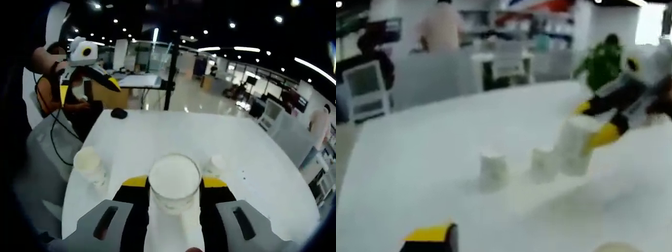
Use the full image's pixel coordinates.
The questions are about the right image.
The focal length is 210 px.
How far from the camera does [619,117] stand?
0.267 m

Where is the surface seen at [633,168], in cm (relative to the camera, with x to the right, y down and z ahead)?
(34.1, 11.5, 46.8)

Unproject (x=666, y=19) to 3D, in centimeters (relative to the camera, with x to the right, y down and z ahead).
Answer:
(159.2, -118.9, 147.2)

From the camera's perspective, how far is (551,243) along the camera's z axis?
1.018 feet

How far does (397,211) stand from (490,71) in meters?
2.686

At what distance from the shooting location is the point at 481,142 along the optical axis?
662mm

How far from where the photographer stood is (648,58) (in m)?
0.226

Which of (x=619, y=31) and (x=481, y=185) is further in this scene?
(x=619, y=31)

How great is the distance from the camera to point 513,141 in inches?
25.71

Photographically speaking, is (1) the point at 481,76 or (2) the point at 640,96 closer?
(2) the point at 640,96

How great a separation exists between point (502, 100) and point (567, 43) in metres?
5.482

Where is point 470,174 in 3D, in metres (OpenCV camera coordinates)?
(-0.087, 0.120, 0.513)

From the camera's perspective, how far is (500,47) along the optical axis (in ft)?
9.457

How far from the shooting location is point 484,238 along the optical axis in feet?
1.110

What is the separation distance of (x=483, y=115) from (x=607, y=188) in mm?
587

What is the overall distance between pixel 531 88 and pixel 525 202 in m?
0.921

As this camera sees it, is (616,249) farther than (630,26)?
No

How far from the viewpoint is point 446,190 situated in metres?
0.465

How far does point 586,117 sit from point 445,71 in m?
0.986

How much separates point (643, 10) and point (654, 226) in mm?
6260

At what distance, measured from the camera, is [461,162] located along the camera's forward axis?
22.30 inches

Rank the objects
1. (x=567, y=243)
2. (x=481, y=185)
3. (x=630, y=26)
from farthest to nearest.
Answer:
(x=630, y=26), (x=481, y=185), (x=567, y=243)

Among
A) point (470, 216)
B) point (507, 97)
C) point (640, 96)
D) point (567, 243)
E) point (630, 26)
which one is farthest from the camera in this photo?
point (630, 26)
